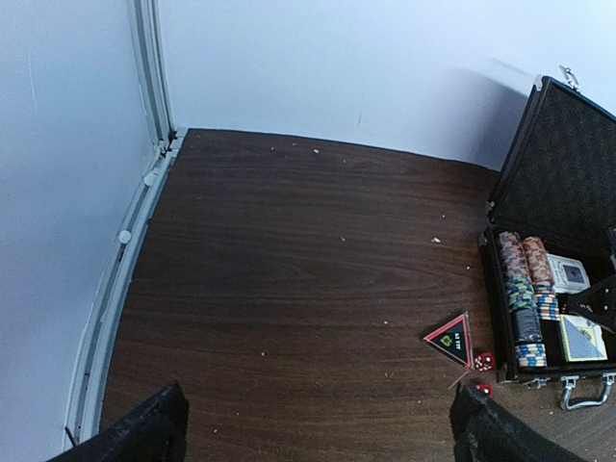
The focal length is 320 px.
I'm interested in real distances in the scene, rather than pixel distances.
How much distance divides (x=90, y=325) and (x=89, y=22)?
0.34 metres

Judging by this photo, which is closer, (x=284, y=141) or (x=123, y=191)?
(x=123, y=191)

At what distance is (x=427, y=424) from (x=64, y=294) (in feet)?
1.30

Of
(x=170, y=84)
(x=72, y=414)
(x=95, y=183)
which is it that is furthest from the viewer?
(x=170, y=84)

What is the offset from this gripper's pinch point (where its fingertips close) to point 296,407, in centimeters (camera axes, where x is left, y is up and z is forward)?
(1.9, -9.9, 17.4)

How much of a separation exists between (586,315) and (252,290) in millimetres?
440

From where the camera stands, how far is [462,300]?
14.05 inches

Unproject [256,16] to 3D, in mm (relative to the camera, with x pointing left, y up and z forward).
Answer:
(78, 291, 349)

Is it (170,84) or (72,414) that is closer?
(72,414)

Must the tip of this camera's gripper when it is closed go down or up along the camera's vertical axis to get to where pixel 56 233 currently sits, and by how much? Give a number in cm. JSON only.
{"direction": "up", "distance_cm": 6.0}

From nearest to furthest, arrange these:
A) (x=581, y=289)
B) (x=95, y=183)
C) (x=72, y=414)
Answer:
(x=72, y=414) → (x=95, y=183) → (x=581, y=289)

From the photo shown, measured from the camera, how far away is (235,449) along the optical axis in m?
0.23

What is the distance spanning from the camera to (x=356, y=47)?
1.257 ft

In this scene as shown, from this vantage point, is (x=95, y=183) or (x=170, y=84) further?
(x=170, y=84)

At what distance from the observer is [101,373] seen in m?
0.26

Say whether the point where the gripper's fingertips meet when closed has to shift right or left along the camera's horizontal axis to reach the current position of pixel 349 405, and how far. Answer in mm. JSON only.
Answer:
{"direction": "right", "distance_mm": 30}

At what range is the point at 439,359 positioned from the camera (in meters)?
0.31

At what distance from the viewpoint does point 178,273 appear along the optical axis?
1.067 ft

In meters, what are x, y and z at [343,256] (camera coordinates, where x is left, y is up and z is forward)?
(-0.031, -0.019, 0.368)

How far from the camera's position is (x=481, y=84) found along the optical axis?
1.337ft

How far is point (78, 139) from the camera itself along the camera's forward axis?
0.27 metres

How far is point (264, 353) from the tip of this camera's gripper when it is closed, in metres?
0.21

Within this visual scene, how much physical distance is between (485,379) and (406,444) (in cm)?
11.8

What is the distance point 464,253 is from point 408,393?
20.3 centimetres

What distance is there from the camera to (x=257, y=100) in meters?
0.45

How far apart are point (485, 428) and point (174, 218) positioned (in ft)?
1.23

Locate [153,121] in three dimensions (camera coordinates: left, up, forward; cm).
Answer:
(25.8, 18.7, 44.6)
